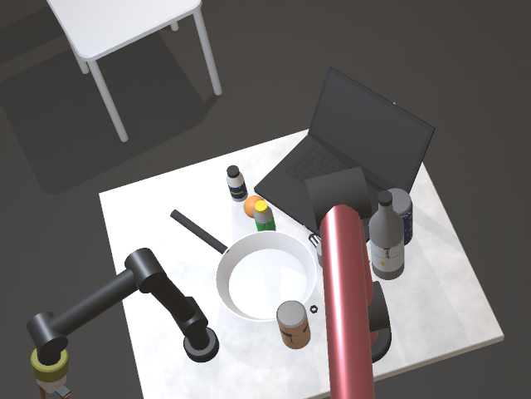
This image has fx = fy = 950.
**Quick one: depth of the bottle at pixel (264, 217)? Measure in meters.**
Roughly 2.25 m

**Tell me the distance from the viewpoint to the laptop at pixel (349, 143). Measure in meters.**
Roughly 2.37 m

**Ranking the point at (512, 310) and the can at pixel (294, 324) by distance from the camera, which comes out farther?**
The point at (512, 310)

